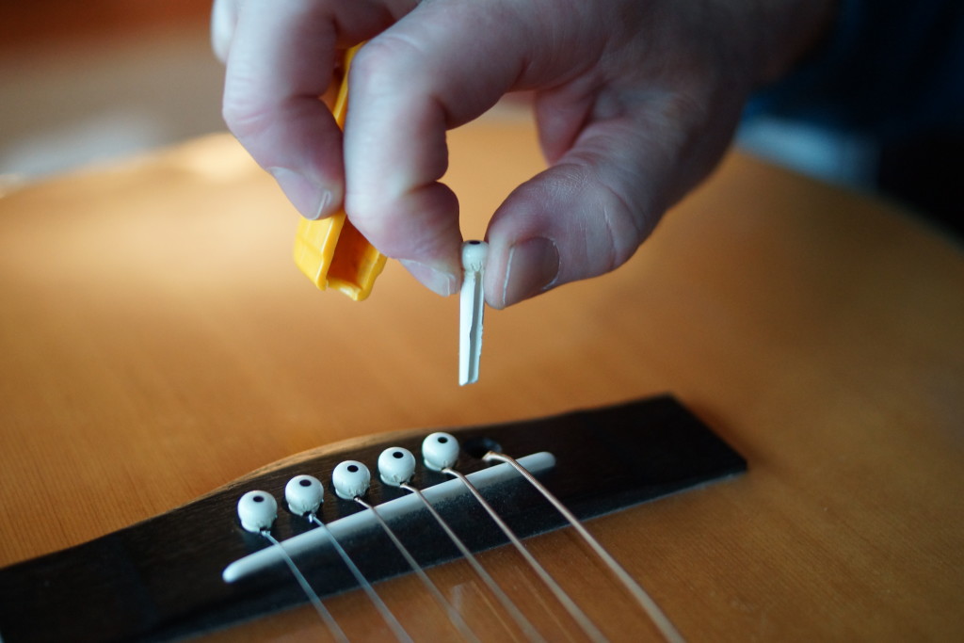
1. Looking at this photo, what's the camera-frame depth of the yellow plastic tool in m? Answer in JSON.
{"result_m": 0.266}
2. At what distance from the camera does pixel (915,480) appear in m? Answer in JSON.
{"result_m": 0.290}
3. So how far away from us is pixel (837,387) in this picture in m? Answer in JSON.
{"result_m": 0.322}
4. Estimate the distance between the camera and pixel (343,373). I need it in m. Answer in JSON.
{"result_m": 0.316}
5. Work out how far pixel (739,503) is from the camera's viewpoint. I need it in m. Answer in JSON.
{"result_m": 0.279}
